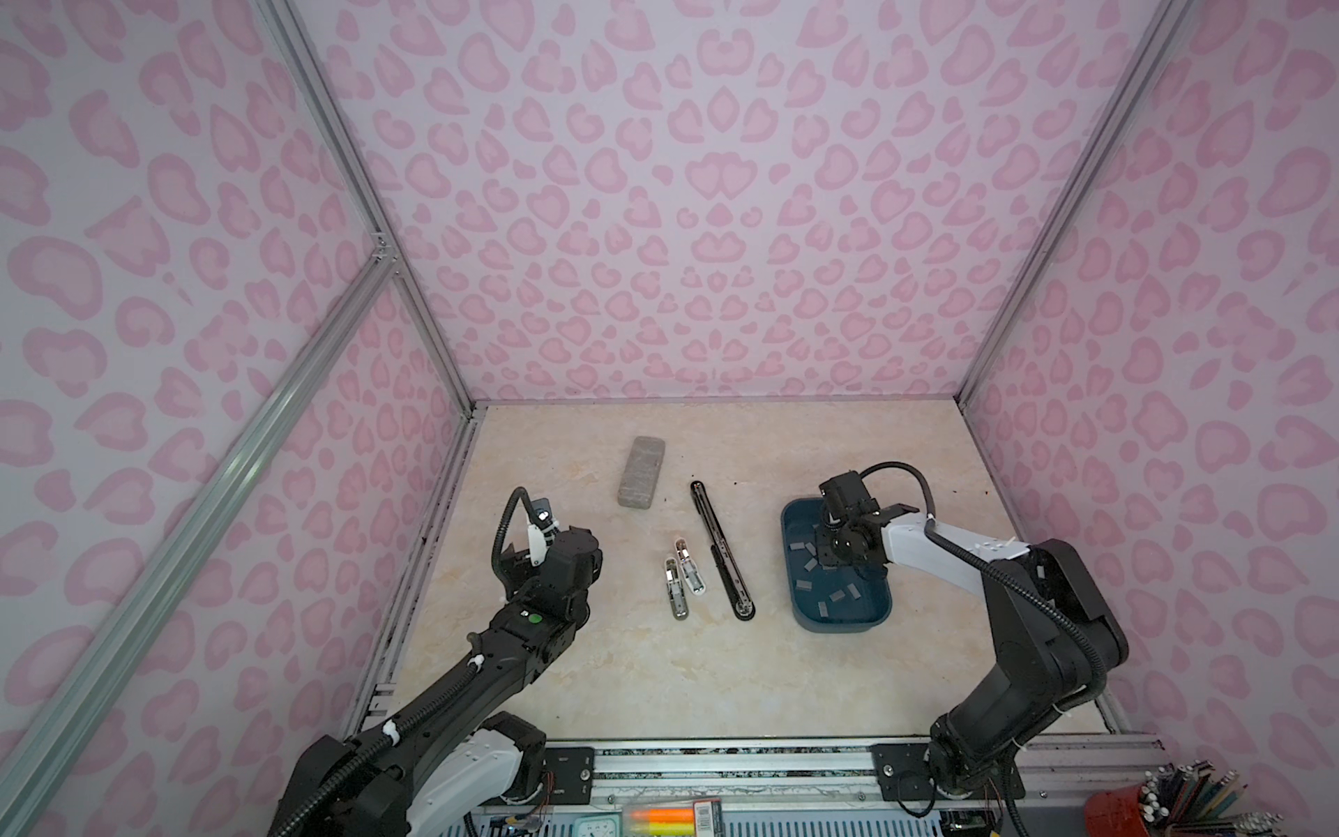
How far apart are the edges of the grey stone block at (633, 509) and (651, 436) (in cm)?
17.5
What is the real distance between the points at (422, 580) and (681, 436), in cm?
58.7
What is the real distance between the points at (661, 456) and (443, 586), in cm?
48.1
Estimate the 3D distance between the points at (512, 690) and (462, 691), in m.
0.072
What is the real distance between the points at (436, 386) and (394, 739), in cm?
87.3
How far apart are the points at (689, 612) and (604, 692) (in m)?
0.186
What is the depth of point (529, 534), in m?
0.734
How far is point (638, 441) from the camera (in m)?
1.128
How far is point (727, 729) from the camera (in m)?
0.794
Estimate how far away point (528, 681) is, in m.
0.583
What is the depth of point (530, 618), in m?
0.614
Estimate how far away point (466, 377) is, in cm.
121.6
